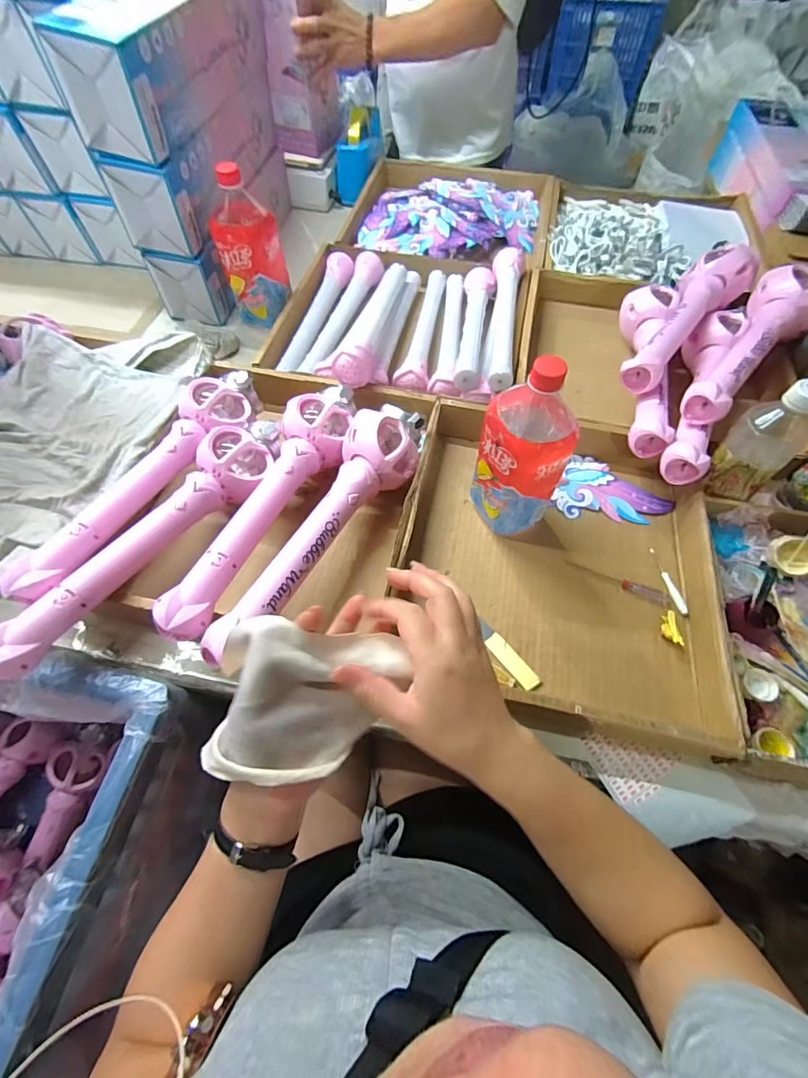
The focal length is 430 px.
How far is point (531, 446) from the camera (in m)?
0.43
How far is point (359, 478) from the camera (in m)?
0.44
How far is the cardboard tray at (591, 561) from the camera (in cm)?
50.4
